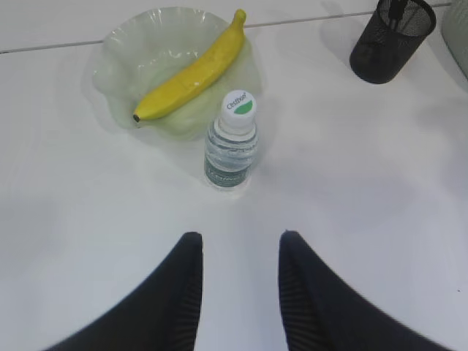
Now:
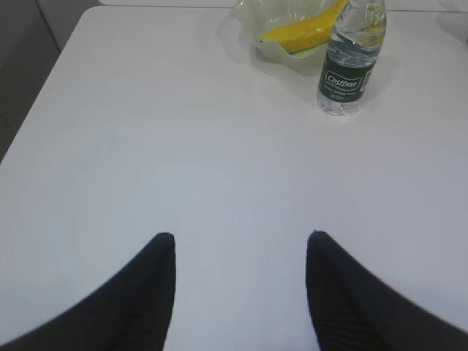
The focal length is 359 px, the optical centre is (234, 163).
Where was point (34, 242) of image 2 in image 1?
out of view
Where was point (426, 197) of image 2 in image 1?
hidden
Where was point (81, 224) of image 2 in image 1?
out of view
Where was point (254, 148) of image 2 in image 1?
[148, 257]
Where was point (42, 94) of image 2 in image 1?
out of view
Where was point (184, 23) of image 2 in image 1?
[37, 77]
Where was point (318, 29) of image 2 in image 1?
[196, 83]
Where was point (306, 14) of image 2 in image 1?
[181, 49]
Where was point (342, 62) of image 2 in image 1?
[222, 166]
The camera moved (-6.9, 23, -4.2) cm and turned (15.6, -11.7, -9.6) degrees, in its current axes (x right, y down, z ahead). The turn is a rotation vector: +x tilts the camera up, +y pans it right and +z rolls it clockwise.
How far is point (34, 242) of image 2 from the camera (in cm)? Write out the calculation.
Match in image 1: out of view, so can't triangulate
Estimated depth ≈ 36.3 cm
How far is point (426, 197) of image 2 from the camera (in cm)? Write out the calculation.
Match in image 1: hidden, so can't triangulate
Estimated depth ≈ 39.8 cm
